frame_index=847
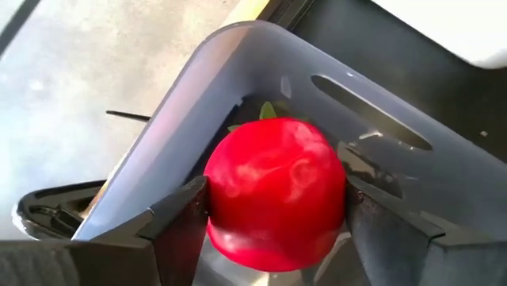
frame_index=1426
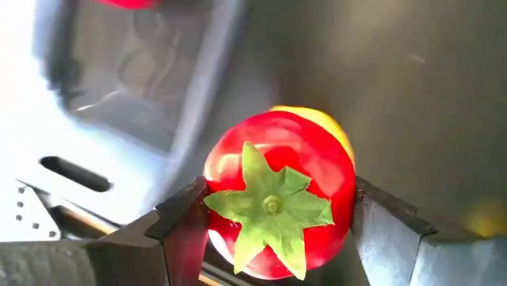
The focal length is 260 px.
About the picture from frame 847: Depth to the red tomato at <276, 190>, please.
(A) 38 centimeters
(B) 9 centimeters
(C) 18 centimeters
(B) 9 centimeters
